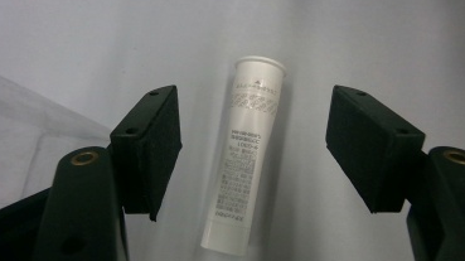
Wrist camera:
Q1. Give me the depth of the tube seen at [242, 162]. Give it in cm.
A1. roughly 12 cm

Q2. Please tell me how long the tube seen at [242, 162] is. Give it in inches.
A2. roughly 3 in

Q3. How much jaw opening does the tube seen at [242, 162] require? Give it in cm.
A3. roughly 2 cm

